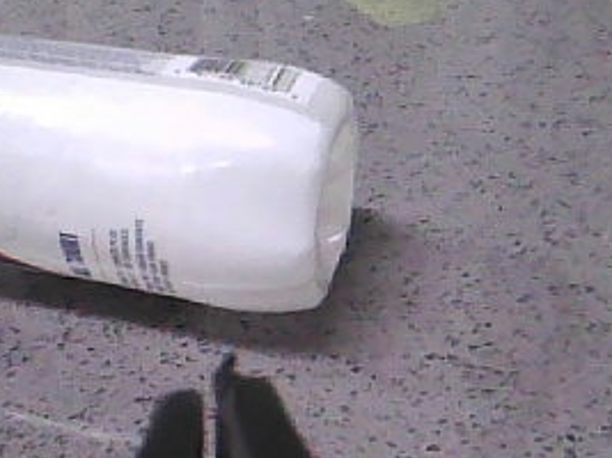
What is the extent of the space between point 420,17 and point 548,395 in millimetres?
233

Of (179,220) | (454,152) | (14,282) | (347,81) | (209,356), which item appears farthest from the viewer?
(347,81)

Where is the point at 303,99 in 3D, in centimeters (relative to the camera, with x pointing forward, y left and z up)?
(30.5, 0.1, 3.5)

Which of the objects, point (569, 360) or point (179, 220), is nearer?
point (179, 220)

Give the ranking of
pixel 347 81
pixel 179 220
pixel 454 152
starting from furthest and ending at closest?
pixel 347 81
pixel 454 152
pixel 179 220

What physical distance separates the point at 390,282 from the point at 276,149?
0.09 metres

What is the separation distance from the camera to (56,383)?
326 mm

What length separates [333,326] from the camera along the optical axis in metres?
0.35

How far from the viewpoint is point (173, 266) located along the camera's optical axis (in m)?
0.30

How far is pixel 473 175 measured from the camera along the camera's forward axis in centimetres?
41.3

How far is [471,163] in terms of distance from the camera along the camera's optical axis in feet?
1.38

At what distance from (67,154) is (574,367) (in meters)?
0.16

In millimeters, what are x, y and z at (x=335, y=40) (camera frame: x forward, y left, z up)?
(494, -13, 83)

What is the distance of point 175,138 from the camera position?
11.76 inches

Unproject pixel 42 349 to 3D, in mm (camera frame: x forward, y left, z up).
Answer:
(337, 79, -36)

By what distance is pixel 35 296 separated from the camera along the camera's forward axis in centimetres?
35.5

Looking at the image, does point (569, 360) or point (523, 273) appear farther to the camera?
point (523, 273)

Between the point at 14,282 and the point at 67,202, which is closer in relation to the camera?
the point at 67,202

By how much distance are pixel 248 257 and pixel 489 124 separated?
0.559 ft

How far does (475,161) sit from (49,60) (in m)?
0.17

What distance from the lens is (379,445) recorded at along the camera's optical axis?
31.1 centimetres

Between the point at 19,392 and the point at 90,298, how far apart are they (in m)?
0.04

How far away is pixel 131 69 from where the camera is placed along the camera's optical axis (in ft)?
1.03
